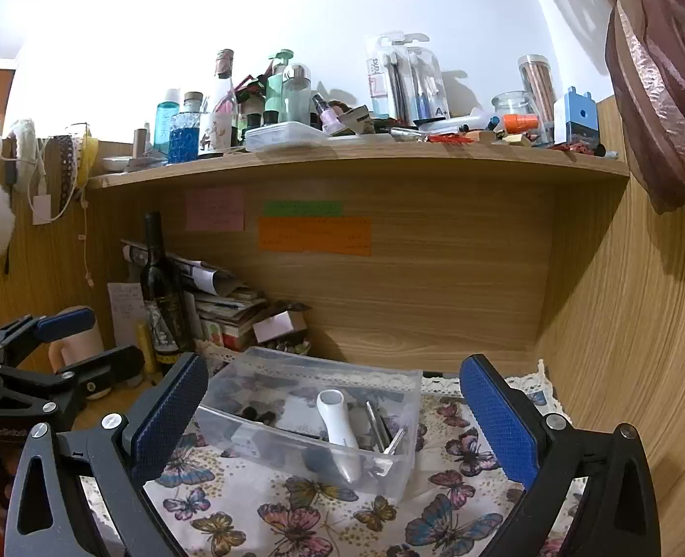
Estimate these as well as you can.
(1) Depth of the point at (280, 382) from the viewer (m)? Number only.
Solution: 0.474
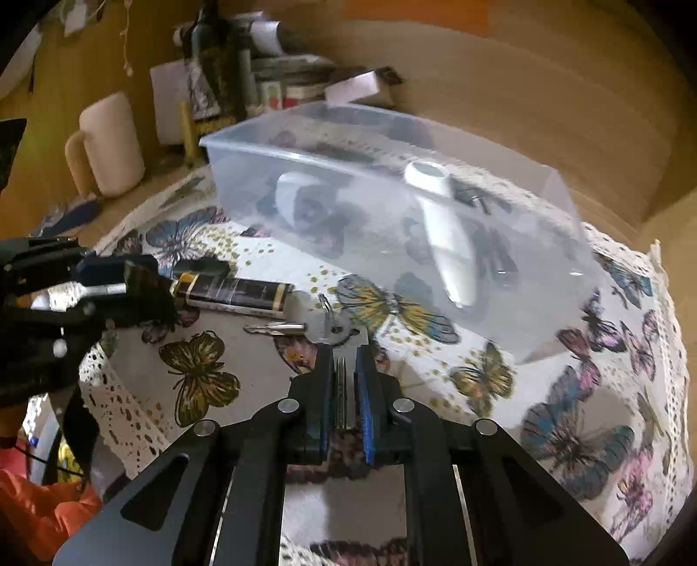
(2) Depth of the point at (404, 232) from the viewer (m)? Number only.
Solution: 0.127
